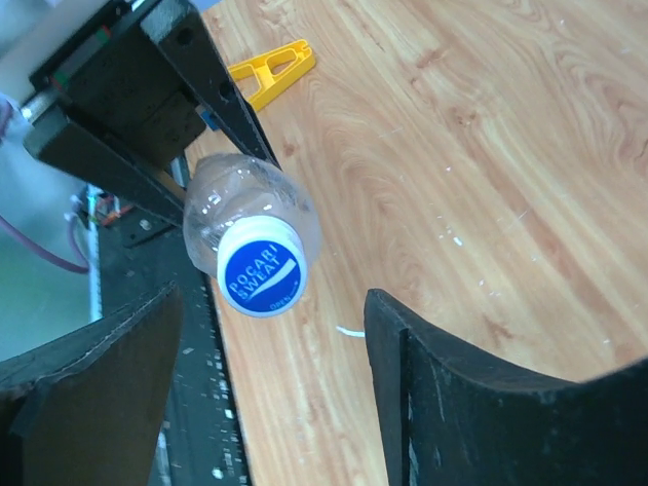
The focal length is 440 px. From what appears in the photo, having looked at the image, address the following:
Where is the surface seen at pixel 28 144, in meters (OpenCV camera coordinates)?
(-0.114, -0.038, 0.160)

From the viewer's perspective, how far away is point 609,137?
354 millimetres

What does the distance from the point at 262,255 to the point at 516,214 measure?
26.9 cm

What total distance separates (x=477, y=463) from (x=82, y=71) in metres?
0.180

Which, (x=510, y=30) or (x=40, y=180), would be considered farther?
(x=40, y=180)

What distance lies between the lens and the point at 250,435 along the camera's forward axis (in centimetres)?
33.3

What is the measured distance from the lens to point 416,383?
0.286ft

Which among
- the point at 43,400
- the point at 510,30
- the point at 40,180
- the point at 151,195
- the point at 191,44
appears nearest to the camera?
the point at 43,400

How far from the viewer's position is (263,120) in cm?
49.0

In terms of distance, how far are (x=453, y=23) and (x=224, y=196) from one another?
391 millimetres

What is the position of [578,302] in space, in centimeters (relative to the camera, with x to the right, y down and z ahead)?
(16.9, 4.0, 30.7)

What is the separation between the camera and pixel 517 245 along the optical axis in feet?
1.107

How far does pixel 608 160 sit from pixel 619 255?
7.8cm

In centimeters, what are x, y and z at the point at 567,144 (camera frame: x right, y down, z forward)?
(19.2, -7.8, 36.2)

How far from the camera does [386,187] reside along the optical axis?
397 millimetres

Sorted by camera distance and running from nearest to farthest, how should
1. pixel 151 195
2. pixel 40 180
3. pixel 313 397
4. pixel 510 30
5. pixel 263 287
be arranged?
pixel 263 287
pixel 151 195
pixel 313 397
pixel 510 30
pixel 40 180

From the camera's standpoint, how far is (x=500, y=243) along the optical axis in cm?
34.3

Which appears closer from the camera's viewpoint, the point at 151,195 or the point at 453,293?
the point at 151,195

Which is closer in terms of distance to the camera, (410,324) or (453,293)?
(410,324)

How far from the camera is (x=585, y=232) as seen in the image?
0.327m

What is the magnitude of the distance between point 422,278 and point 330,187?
12.7 centimetres

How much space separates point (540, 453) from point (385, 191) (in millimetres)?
353

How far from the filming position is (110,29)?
16.6 cm
